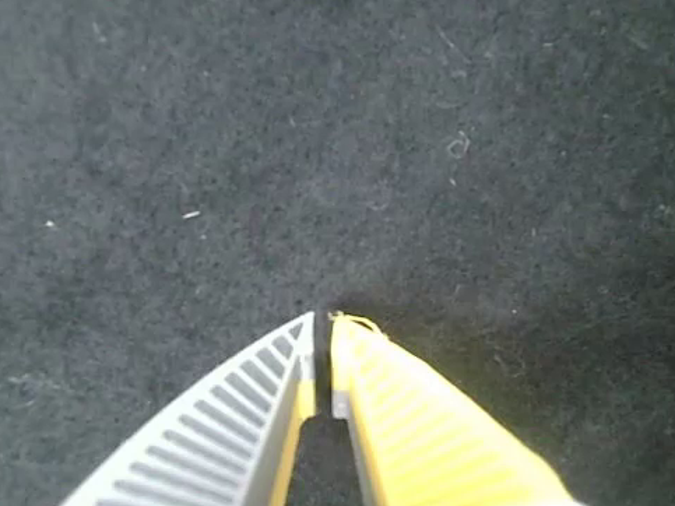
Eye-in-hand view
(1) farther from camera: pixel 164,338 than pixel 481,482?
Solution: yep
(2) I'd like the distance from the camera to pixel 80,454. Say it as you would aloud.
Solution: fourteen centimetres
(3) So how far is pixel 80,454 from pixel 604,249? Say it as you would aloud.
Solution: twelve centimetres
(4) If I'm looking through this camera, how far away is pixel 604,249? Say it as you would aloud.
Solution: thirteen centimetres
